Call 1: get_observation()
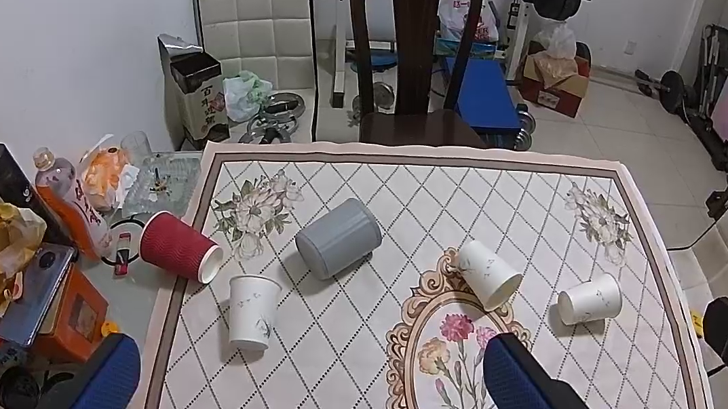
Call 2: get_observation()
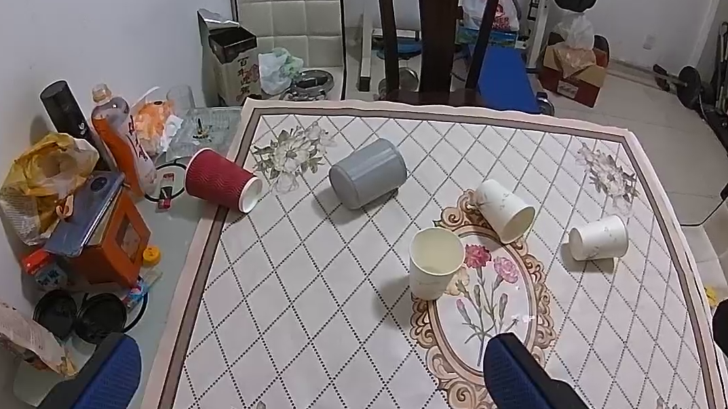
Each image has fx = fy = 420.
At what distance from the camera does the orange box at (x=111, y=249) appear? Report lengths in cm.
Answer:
Roughly 54.6 cm.
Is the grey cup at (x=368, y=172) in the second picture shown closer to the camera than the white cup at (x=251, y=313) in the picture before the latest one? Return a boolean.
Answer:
False
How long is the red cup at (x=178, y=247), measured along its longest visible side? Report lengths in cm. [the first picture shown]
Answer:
Roughly 13.0 cm.
